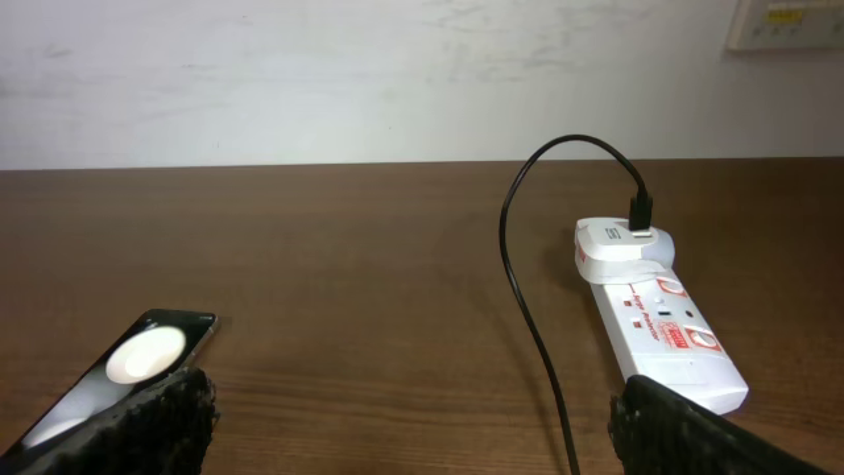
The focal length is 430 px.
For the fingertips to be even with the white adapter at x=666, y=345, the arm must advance 159 mm.
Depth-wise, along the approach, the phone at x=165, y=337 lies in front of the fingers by 209 mm.
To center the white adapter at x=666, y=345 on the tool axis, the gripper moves 166 mm to the right and 114 mm down.
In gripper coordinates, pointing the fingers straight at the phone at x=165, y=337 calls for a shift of 208 mm to the left and 148 mm down.
